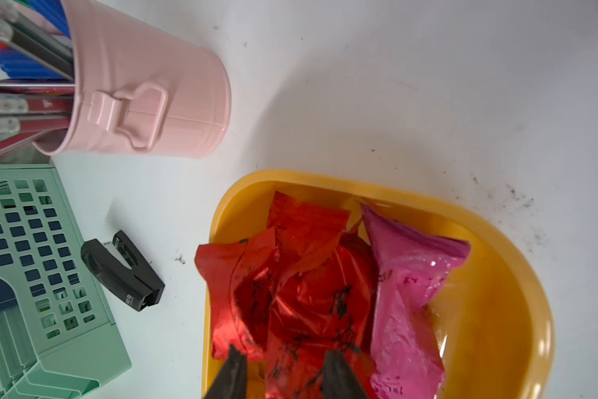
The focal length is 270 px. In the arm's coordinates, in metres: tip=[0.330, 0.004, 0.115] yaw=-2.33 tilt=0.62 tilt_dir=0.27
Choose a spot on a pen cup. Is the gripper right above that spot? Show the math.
Pen cup: pixel (150, 82)
Going straight down, the gripper lands at: (334, 302)
Gap right in the image ≈ -0.114 m
Gap up in the image ≈ 0.111 m
Image right, in the arm's axes = (cos(yaw), sin(yaw)) = (cos(-2.33), sin(-2.33)) = (-0.688, -0.725)
Image up, in the arm's axes = (-sin(yaw), cos(yaw)) = (0.725, -0.688)
Move = gap right × image right + gap up × image up = -0.114 × (-0.688, -0.725) + 0.111 × (0.725, -0.688) = (0.159, 0.006) m
Goal = tip + move = (0.330, 0.004) + (0.159, 0.006) = (0.489, 0.010) m
Length of the move = √(0.159² + 0.006²) = 0.159 m
Lined up (within 0.02 m)? 0.159 ≥ 0.02, so no
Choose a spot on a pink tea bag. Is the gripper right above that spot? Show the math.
Pink tea bag: pixel (418, 258)
Going straight down, the gripper lands at: (334, 302)
Gap right in the image ≈ 0.036 m
Gap up in the image ≈ 0.026 m
Image right, in the arm's axes = (cos(yaw), sin(yaw)) = (cos(-2.33), sin(-2.33)) = (-0.688, -0.725)
Image up, in the arm's axes = (-sin(yaw), cos(yaw)) = (0.725, -0.688)
Move = gap right × image right + gap up × image up = 0.036 × (-0.688, -0.725) + 0.026 × (0.725, -0.688) = (-0.006, -0.044) m
Goal = tip + move = (0.330, 0.004) + (-0.006, -0.044) = (0.324, -0.040) m
Length of the move = √((-0.006)² + (-0.044)²) = 0.044 m
Lined up (within 0.02 m)? 0.044 ≥ 0.02, so no
